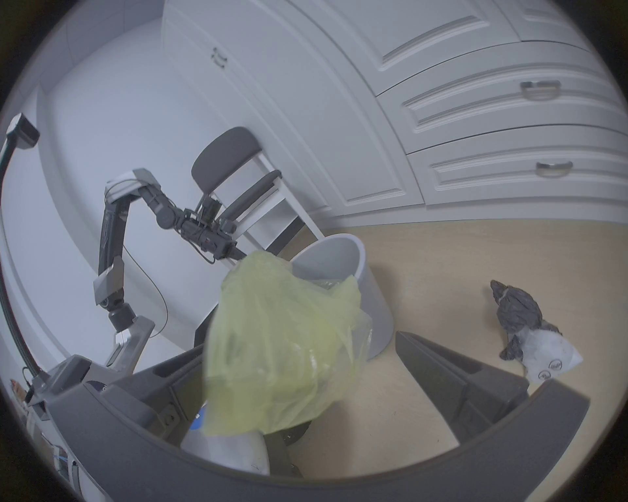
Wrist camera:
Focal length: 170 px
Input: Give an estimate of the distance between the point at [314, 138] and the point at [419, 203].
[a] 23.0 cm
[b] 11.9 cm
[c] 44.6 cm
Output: c
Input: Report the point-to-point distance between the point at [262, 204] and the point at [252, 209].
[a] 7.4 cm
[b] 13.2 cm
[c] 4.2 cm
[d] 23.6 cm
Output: c
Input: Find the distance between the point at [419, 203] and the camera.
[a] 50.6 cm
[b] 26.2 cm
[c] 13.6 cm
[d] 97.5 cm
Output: a
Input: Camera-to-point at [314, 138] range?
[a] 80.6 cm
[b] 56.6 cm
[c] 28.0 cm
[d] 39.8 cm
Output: b
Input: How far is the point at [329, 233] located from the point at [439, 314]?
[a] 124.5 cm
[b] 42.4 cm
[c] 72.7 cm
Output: c
